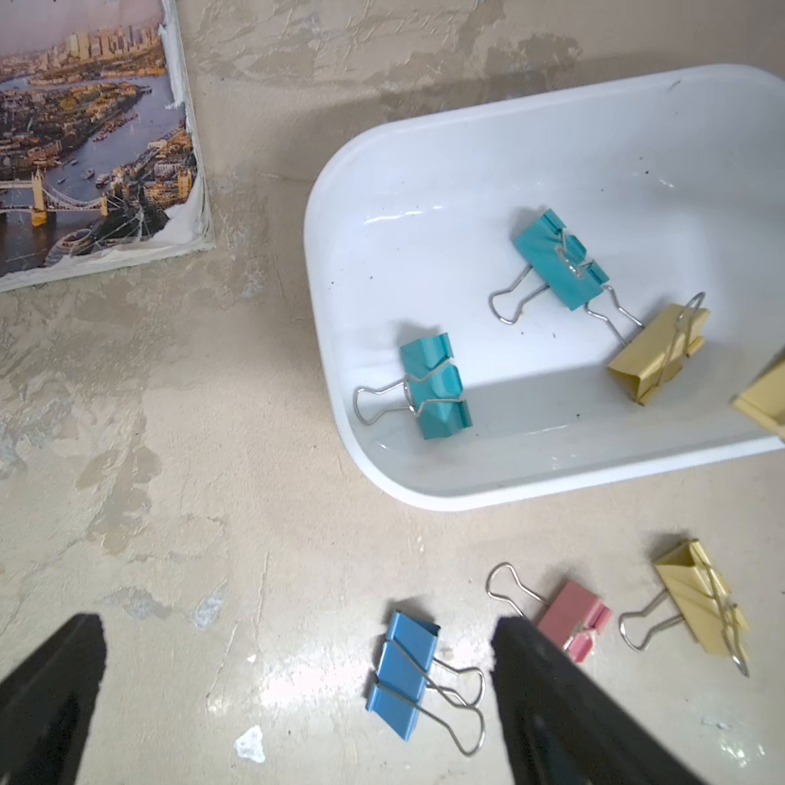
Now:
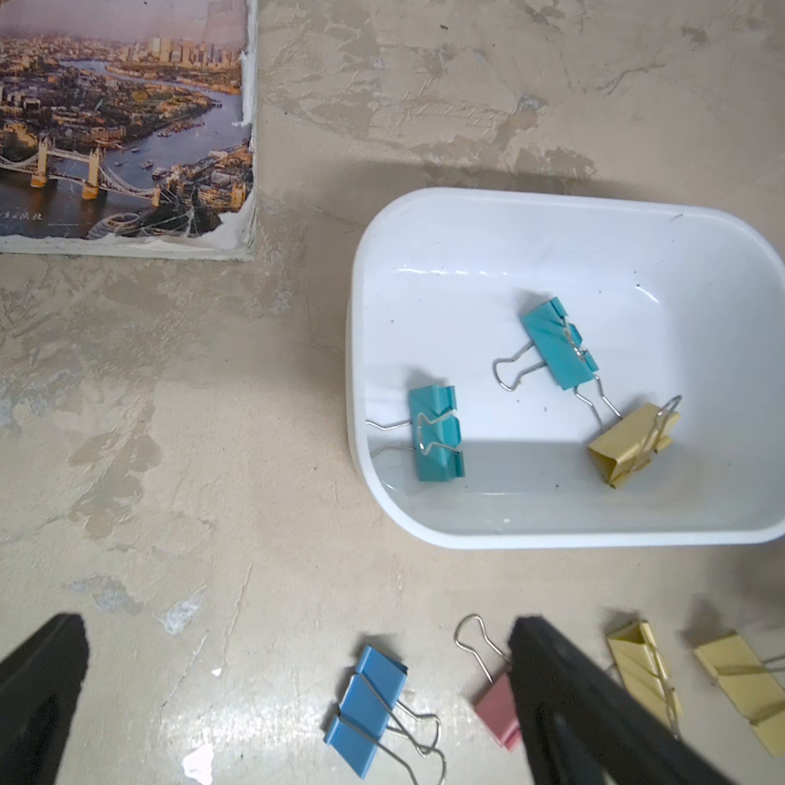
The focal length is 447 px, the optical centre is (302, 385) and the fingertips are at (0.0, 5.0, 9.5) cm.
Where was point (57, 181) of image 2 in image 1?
[6, 214]
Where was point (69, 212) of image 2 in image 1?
[23, 244]
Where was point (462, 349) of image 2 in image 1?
[451, 290]
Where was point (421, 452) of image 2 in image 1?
[413, 413]
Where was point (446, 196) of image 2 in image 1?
[395, 132]
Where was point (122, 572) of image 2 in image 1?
[146, 581]
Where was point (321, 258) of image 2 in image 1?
[285, 228]
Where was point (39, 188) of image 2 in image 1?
out of view
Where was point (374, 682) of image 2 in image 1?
[406, 647]
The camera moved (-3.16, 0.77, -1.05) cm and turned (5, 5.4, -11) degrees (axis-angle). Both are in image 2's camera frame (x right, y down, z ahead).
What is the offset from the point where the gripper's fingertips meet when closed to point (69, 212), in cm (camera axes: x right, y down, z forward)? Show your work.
Same point in image 1: (23, 244)
Lens distortion: small
With the camera's turn undone = (23, 244) rotated by (-5, -5.4, 11) degrees = (1, 222)
Disparity in x = 1 - 69 = -68 px
Pixels from centre = 1 - 302 = -301 px
Depth = (focal length · move right - pixels from centre · move ahead) / disparity = (447 · (-3.16) - (-301) · (-1.05)) / (-68) = (-1412.52 - 316.05) / (-68) = -1728.57 / (-68) = 25.4 cm
Right of the camera ≈ -13.2 cm
Down from the camera ≈ -9.2 cm
Offset = (right, down, depth) - fingertips = (-13.2, -9.2, 25.4) - (0.0, 5.0, 9.5) = (-13.2, -14.2, 15.9) cm
If I closed now, would that point be between the fingertips? no
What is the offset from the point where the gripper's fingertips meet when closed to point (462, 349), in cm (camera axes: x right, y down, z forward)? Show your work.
Same point in image 1: (451, 290)
Lens distortion: small
With the camera's turn undone = (451, 290) rotated by (-5, -5.4, 11) degrees = (415, 357)
Disparity in x = 415 - 462 = -47 px
Pixels from centre = 415 - 302 = 113 px
Depth = (focal length · move right - pixels from centre · move ahead) / disparity = (447 · (-3.16) - 113 · (-1.05)) / (-47) = (-1412.52 - (-118.65)) / (-47) = -1293.87 / (-47) = 27.5 cm
Right of the camera = (x - centre x) · depth / focal length = (462 - 302) · 27.5 / 447 = 9.8 cm
Down from the camera = (y - centre y) · depth / focal length = (349 - 385) · 27.5 / 447 = -2.2 cm
Offset = (right, down, depth) - fingertips = (9.8, -2.2, 27.5) - (0.0, 5.0, 9.5) = (9.8, -7.2, 18.0) cm
If I closed now, would that point be between the fingertips? no
